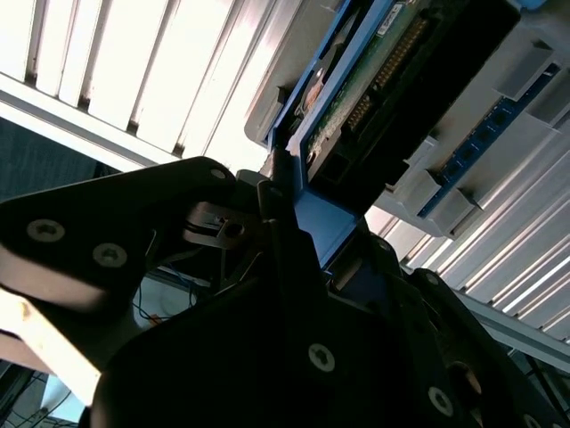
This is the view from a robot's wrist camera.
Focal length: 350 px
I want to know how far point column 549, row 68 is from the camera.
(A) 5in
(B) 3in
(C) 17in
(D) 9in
D
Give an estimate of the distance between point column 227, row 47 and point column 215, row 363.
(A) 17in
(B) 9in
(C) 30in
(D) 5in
B
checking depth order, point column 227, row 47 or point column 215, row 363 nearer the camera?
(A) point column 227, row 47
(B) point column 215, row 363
B
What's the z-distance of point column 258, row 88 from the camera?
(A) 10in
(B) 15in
A
